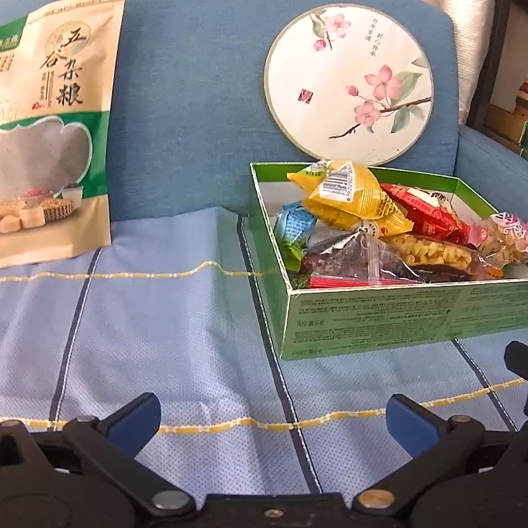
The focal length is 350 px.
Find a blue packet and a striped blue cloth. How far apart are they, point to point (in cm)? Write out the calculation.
Blue packet: pixel (293, 223), depth ~ 26.3 cm
Striped blue cloth: pixel (179, 350), depth ~ 24.6 cm
Gap in the image plane ~ 12.7 cm
Depth gap = 26.3 - 24.6 = 1.7 cm
Total distance = sqrt(gap in the image plane**2 + depth gap**2) = sqrt(12.7**2 + 1.7**2) = 12.8 cm
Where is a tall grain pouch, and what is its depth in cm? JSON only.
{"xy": [44, 134], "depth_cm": 24.4}
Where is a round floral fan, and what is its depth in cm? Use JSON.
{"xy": [350, 86], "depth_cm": 31.9}
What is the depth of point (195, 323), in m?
0.265
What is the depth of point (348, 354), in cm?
26.0
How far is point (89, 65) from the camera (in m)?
0.238
